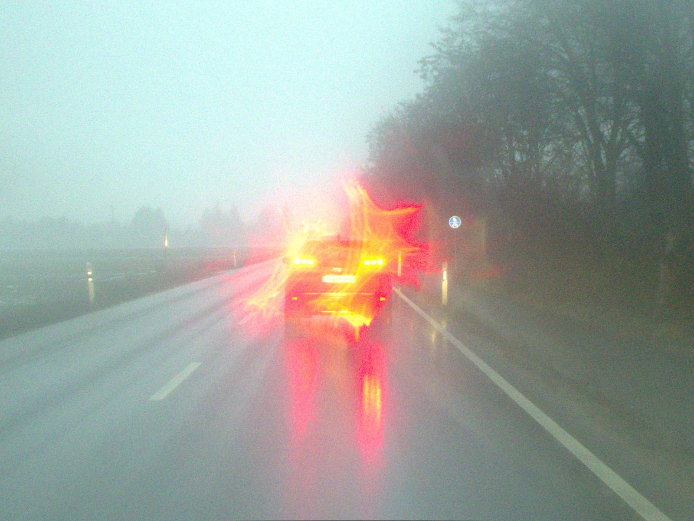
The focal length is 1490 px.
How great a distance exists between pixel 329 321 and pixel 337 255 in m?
1.03

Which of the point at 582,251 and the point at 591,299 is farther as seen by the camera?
the point at 582,251

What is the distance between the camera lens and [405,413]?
2301cm

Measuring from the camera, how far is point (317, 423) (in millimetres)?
22830

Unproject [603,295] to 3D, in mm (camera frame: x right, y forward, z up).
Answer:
(6400, 37058, -856)

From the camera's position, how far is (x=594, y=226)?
4018 centimetres

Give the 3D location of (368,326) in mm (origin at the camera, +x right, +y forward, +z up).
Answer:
(331, 23022, -1020)

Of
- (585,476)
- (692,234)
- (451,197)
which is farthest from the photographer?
(451,197)

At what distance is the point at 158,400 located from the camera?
14.0 m

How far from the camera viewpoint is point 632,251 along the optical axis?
35183 millimetres

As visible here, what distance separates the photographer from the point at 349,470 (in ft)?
74.5

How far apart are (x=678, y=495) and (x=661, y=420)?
14.7 feet

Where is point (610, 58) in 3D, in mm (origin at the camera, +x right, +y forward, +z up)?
(7883, 44477, 6002)

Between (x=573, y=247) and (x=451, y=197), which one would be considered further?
(x=451, y=197)

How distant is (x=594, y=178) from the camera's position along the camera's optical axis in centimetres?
4019

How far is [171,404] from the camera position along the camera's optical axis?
1406cm

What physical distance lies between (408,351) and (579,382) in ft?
22.7

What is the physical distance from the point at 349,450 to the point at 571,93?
84.0ft

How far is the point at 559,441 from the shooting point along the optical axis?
1168 cm

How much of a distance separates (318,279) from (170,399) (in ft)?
30.4

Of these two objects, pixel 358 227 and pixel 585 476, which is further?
pixel 358 227

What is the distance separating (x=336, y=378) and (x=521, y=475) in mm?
13387

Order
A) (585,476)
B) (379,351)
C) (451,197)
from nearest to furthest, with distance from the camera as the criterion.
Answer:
(585,476) → (379,351) → (451,197)
